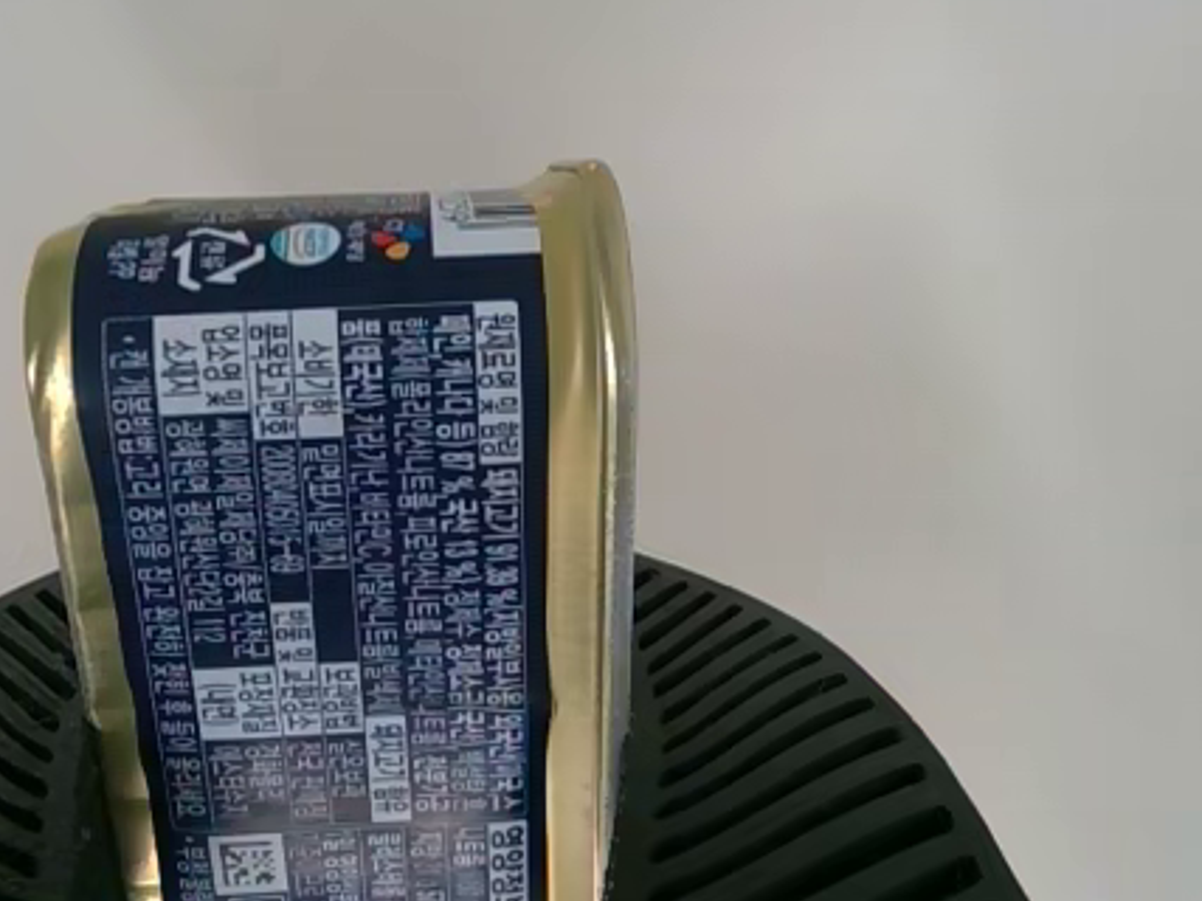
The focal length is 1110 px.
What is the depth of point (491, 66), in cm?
21.5
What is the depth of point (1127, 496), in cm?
26.4
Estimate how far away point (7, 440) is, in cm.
21.5
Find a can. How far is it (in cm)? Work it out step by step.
Position in the image: (333, 418)
Edge pixels: (74, 634), (628, 603)
Size in the image = sqrt((628 - 74)^2 + (634 - 603)^2) = 555 px
Real size ≈ 4.6 cm
Depth = focal length * real size / size in the image = 1110 * 4.6 / 555 = 9.2 cm
